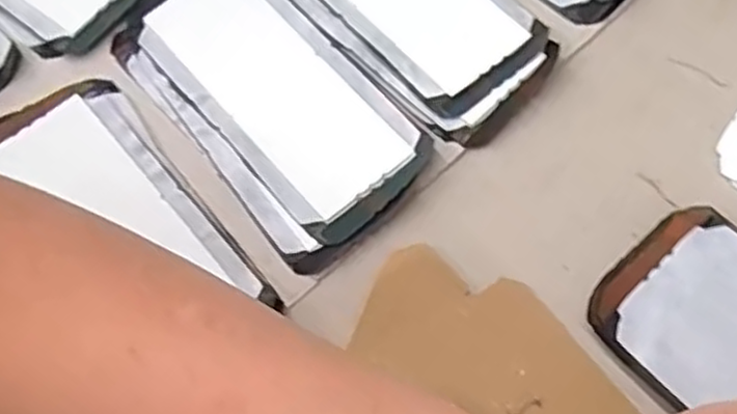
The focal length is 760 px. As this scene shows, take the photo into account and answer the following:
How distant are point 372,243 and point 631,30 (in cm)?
16.7

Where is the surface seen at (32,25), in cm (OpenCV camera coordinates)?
(-16.8, -9.2, 42.2)

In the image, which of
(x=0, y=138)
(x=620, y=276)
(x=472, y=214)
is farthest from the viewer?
(x=0, y=138)

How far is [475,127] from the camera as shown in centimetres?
35.5

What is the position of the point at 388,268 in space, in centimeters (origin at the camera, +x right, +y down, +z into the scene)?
(1.0, 2.7, 33.4)

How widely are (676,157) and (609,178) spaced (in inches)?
1.28

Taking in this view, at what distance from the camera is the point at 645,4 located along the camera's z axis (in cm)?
36.9

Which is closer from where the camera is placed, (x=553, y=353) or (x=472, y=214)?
(x=553, y=353)

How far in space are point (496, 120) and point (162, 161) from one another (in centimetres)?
15.8

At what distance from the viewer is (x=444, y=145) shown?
0.353m

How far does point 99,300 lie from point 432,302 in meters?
0.150

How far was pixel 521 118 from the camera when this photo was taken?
35.5 cm

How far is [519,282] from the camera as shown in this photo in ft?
1.056

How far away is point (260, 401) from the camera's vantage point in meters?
0.197

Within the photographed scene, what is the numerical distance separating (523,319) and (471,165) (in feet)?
0.253

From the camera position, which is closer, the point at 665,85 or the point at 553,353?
the point at 553,353

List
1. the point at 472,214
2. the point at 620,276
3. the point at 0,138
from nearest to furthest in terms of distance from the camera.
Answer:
1. the point at 620,276
2. the point at 472,214
3. the point at 0,138

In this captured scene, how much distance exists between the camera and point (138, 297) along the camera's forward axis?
0.213m

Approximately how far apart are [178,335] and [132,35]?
9.52 inches

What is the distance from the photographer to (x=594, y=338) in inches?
12.11

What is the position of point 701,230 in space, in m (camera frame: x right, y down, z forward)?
(0.138, 0.010, 0.298)

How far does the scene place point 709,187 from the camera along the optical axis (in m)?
0.325
